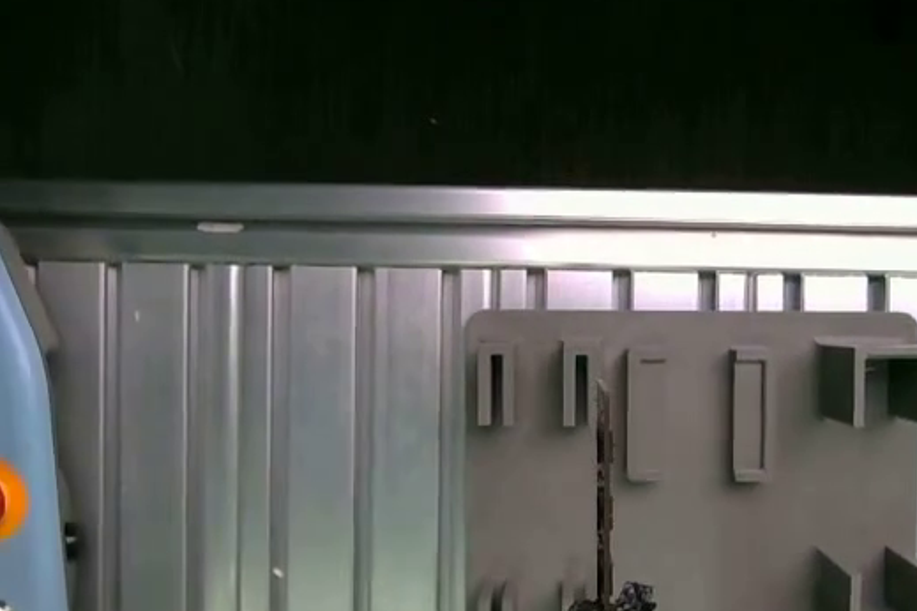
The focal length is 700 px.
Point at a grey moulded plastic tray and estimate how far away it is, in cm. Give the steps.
Pixel: (767, 451)
Edge pixels: (468, 512), (916, 514)
Apparent size = √((916 - 468)² + (514 - 512)²) = 448 px
Real size ≈ 20.5 cm
Depth = focal length × real size / apparent size = 700 × 20.5 / 448 = 32.0 cm
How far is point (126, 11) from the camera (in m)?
1.06
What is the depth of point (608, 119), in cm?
107.2
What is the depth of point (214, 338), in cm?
32.2
